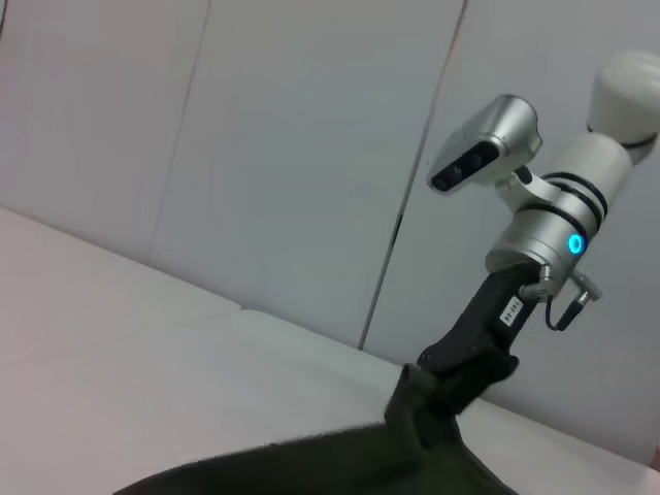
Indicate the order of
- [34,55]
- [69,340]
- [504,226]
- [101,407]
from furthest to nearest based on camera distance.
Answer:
[34,55] → [504,226] → [69,340] → [101,407]

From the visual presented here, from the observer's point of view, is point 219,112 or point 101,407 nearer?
point 101,407

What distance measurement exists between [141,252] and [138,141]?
0.538 ft

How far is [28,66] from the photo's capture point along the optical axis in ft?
3.265

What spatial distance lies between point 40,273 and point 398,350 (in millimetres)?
453

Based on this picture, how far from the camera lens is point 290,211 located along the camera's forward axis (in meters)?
0.848

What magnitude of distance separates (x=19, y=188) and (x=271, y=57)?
19.13 inches

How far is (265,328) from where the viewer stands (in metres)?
0.804

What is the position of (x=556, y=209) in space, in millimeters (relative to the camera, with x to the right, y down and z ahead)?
(181, -32, 492)

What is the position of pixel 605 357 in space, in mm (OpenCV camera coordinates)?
(321, 121, 720)

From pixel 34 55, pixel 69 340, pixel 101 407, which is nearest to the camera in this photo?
pixel 101 407

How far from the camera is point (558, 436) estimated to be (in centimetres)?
72.1

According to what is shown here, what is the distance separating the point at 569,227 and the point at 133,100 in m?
0.676

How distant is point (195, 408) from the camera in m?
0.535

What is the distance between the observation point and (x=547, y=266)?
1.537ft

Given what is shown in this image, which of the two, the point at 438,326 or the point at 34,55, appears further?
the point at 34,55

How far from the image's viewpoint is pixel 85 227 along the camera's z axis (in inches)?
38.72

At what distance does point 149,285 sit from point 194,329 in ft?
0.506

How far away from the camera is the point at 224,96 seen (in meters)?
0.872

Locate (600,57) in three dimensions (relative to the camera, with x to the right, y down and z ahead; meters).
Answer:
(0.304, -0.213, 0.695)

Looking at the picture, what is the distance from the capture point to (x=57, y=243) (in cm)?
92.6

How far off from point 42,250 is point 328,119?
43.1cm
